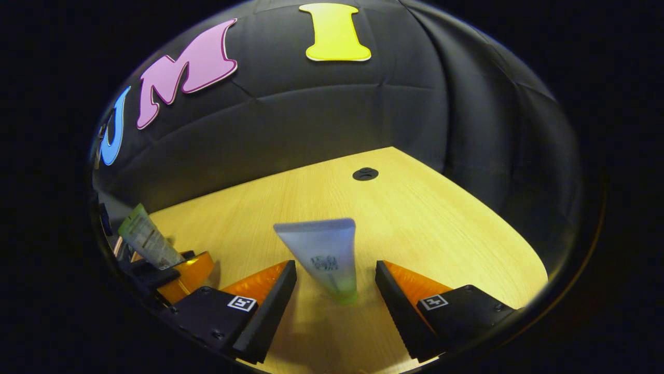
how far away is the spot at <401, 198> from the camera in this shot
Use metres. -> 0.252
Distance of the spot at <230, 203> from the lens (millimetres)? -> 350
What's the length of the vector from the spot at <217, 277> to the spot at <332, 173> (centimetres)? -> 33.0
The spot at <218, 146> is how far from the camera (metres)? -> 0.339
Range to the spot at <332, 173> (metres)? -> 0.378
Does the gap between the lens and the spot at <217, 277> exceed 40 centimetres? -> nope
